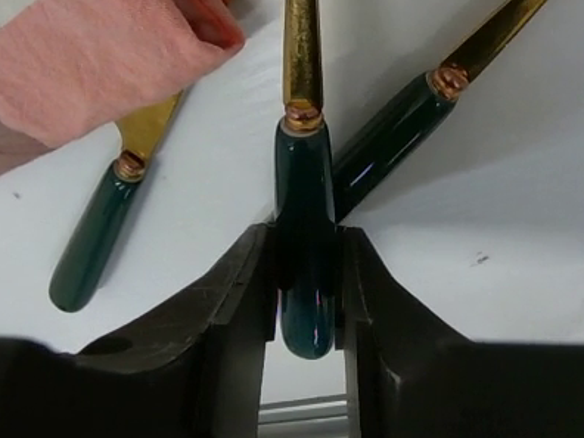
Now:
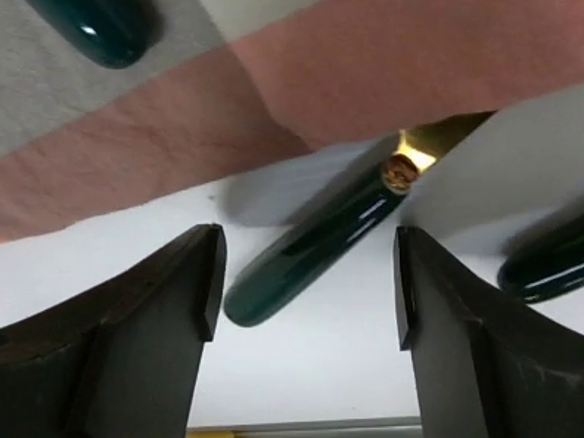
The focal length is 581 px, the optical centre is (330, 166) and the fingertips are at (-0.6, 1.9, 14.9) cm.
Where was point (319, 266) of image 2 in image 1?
[102, 255]
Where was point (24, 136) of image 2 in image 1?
out of view
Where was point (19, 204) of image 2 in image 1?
out of view
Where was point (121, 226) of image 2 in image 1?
out of view
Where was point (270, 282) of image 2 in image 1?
[78, 271]
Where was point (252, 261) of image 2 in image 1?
[65, 251]
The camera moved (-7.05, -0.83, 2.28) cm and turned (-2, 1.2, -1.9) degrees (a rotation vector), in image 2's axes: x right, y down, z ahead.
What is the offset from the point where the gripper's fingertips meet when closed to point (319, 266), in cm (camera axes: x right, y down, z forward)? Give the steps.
Same point in image 1: (102, 255)
Lens distortion: small
With the camera's turn undone = (102, 255) rotated by (2, -1.2, 1.9) degrees = (86, 227)
Shift in x = 86 - 319 = -233 px
Pixels from centre = 86 - 330 = -244 px
Depth = (focal length × move right - pixels from centre × move ahead) / shift = (581 × (-7.05) - (-244) × 2.28) / (-233) = (-4096.05 - (-556.32)) / (-233) = -3539.73 / (-233) = 15.2 cm
Right of the camera = (x - centre x) × depth / focal length = (319 - 330) × 15.2 / 581 = -0.3 cm
Down from the camera = (y - centre y) × depth / focal length = (266 - 166) × 15.2 / 581 = 2.6 cm
From the fingertips = (right, down, depth) - fingertips = (-0.3, 2.6, 15.2) - (-0.6, 1.9, 14.9) = (0.3, 0.7, 0.3) cm
Would the fingertips close on that exact spot? yes
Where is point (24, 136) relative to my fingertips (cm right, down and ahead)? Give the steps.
Same point in image 1: out of view, so can't triangulate
Depth by eye ≈ 13.7 cm
Right of the camera = (x - centre x) × depth / focal length = (24 - 330) × 13.7 / 581 = -7.2 cm
Down from the camera = (y - centre y) × depth / focal length = (136 - 166) × 13.7 / 581 = -0.7 cm
From the fingertips = (right, down, depth) - fingertips = (-7.2, -0.7, 13.7) - (-0.6, 1.9, 14.9) = (-6.6, -2.6, -1.2) cm
Would the fingertips close on that exact spot? no
